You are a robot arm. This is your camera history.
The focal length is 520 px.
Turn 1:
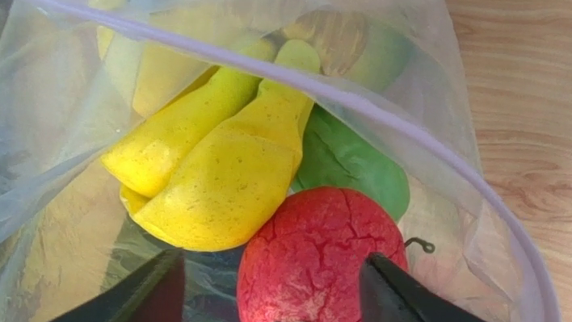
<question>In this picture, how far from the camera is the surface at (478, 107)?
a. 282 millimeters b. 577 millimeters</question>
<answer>a</answer>
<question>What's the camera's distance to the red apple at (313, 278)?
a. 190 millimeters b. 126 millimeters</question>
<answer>a</answer>
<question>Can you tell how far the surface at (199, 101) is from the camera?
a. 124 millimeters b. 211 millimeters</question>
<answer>b</answer>
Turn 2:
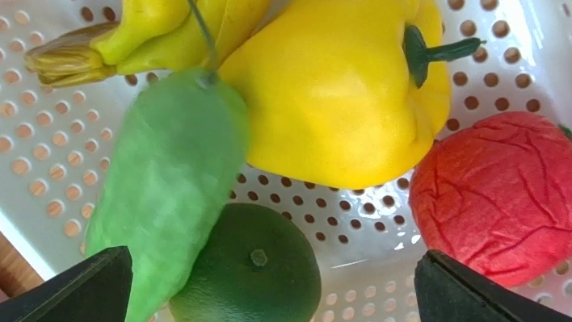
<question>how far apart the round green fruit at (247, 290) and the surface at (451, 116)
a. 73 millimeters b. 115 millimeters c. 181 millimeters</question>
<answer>b</answer>
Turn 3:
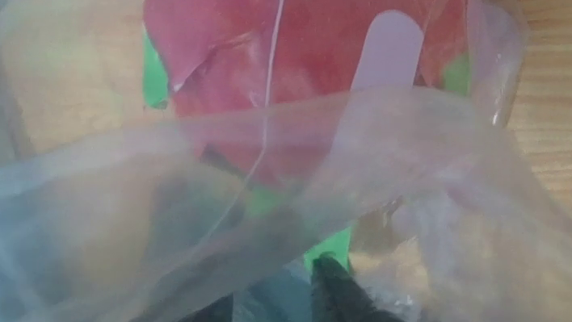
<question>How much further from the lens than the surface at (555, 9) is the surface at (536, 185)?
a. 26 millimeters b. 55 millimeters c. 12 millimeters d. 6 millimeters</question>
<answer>a</answer>
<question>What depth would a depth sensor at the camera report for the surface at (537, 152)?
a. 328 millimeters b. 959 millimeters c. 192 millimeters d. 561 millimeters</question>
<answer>c</answer>
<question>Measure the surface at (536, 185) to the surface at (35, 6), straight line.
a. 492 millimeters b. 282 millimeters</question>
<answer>b</answer>
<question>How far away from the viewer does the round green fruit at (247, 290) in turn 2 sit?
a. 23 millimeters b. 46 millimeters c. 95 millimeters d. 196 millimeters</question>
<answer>d</answer>
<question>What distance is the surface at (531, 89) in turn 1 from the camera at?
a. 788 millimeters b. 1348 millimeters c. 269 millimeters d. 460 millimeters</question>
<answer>c</answer>
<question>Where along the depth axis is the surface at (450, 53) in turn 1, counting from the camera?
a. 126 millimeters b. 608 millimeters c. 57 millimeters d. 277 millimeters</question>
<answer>d</answer>
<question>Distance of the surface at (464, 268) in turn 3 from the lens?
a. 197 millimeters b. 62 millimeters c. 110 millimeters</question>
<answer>a</answer>
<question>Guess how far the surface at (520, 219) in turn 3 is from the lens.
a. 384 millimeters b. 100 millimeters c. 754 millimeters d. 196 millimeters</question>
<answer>d</answer>
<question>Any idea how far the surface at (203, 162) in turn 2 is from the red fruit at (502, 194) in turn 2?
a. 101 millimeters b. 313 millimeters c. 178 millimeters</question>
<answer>a</answer>
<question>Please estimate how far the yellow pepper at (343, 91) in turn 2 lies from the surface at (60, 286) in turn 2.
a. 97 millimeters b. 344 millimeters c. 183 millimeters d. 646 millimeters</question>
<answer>a</answer>
